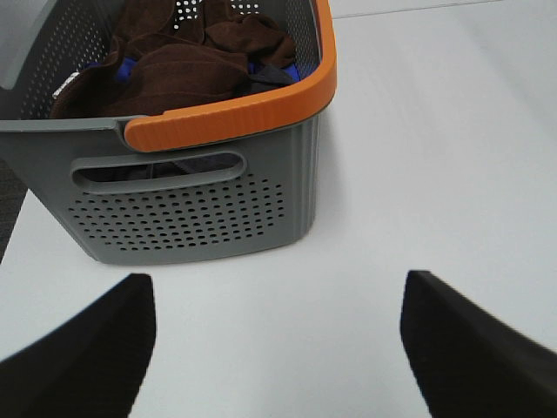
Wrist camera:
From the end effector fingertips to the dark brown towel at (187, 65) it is 33.6 centimetres.
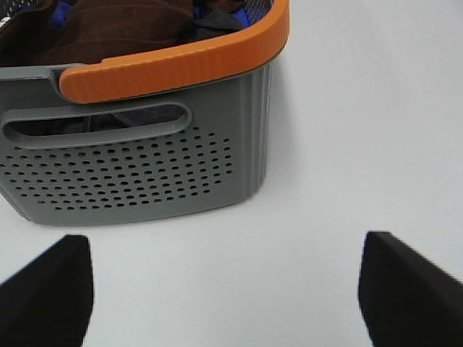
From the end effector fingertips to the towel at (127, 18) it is 32.9 centimetres.
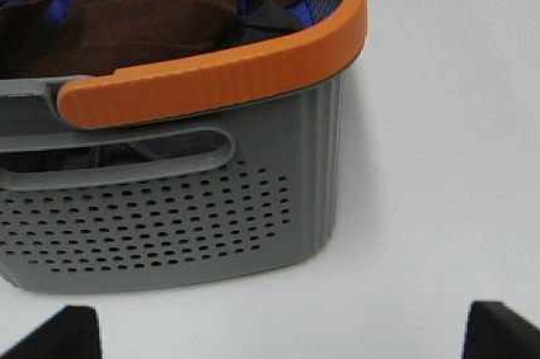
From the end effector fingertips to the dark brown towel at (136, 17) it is 33.0 centimetres.
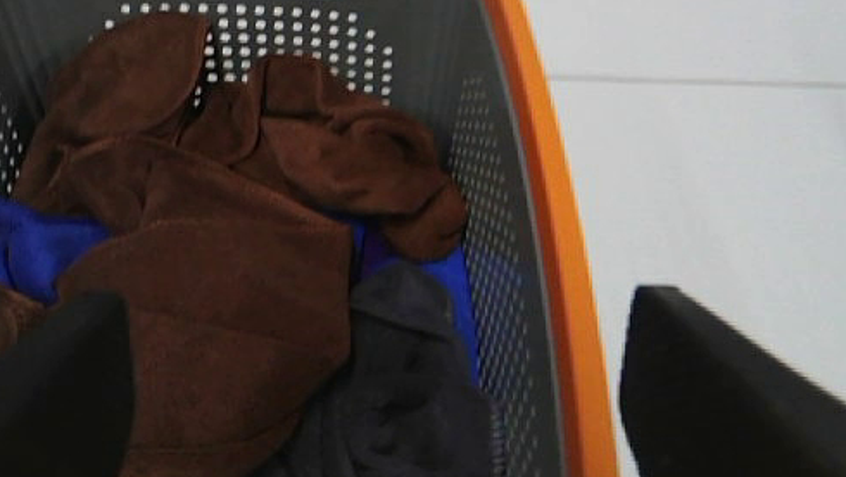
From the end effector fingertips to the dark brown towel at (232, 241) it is 25.3 centimetres.
